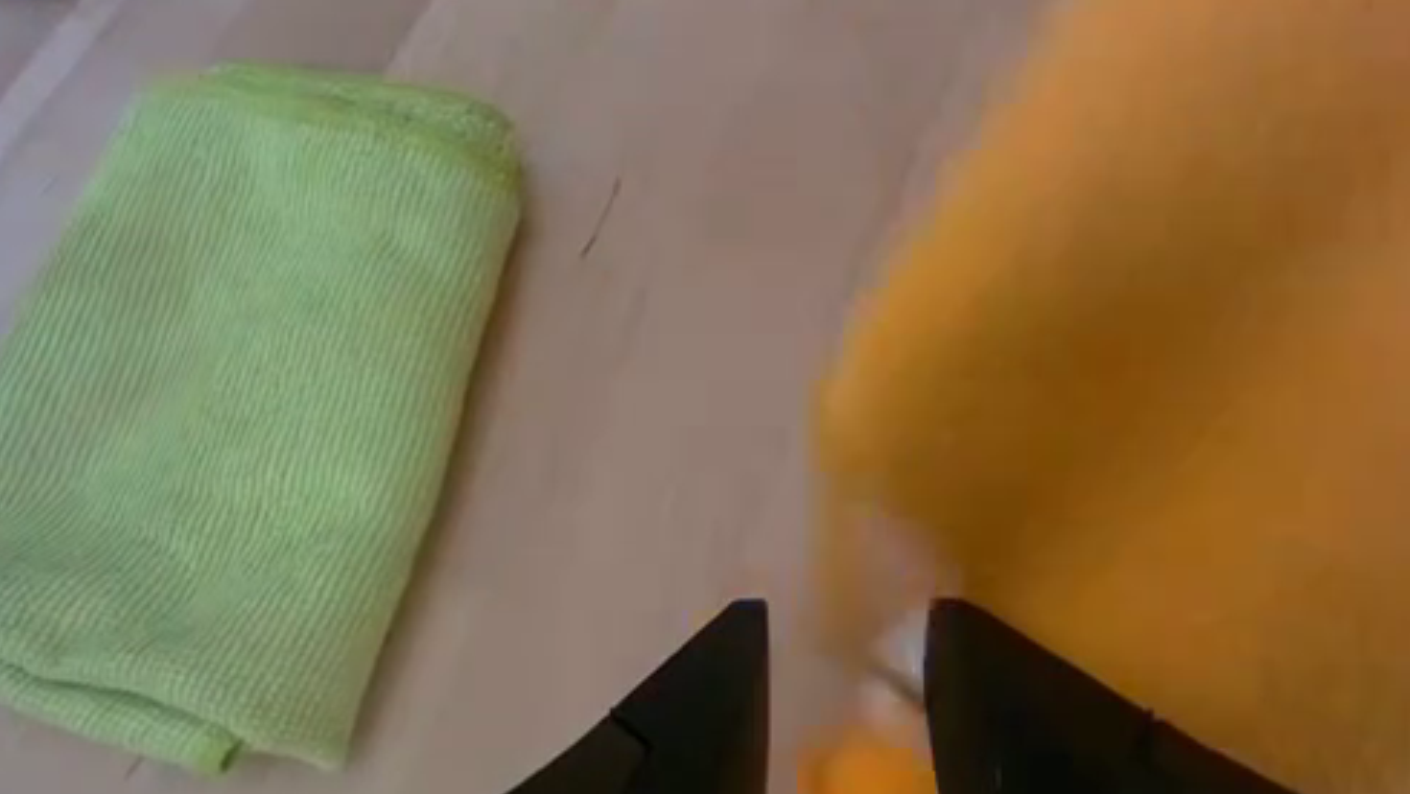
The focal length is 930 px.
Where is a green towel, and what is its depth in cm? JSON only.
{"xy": [139, 553], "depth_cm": 19.2}
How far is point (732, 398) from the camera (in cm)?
21.8
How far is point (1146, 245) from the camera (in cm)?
13.8
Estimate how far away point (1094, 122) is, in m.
0.138
